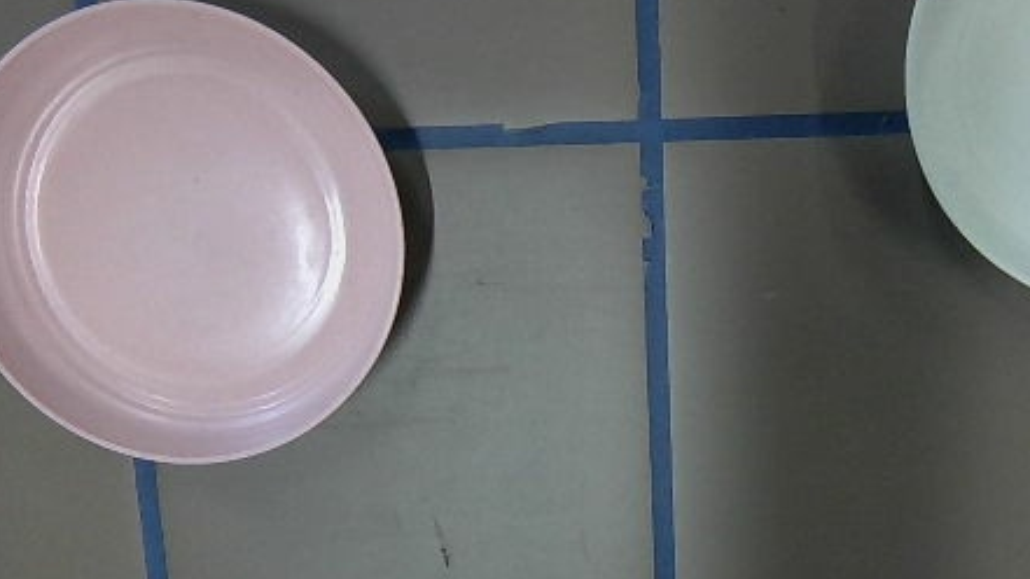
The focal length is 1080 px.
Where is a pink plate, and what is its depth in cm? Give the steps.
Pixel: (174, 232)
Edges: (174, 1), (174, 461)
Span in pixels = 461 - 1 = 460 px
Physical span ≈ 20.5 cm
Distance = focal length * physical span / span in pixels = 1080 * 20.5 / 460 = 48.1 cm
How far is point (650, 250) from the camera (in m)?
0.487
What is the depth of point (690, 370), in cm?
49.6
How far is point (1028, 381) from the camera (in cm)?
49.0
